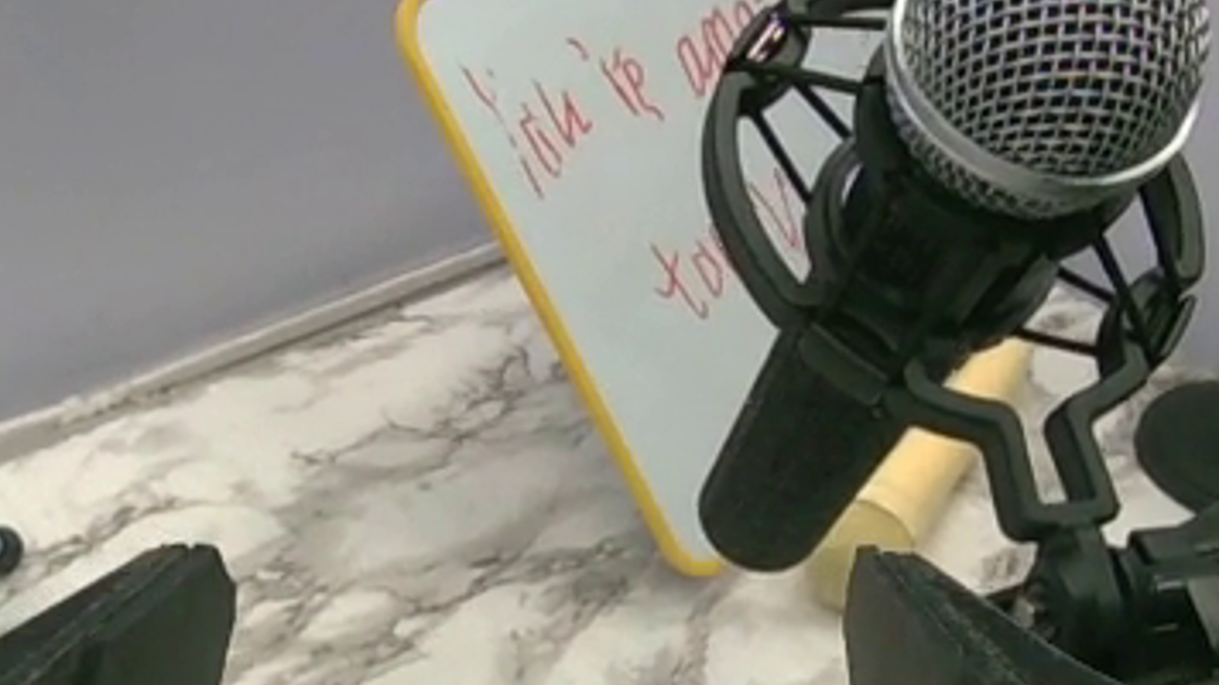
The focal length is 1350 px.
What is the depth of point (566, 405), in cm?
72.1
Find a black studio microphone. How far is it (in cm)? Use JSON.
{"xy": [1028, 90], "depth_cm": 21.0}
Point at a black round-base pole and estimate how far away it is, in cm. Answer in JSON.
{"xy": [1193, 450], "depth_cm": 69.2}
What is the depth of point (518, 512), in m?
0.65
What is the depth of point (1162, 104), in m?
0.21
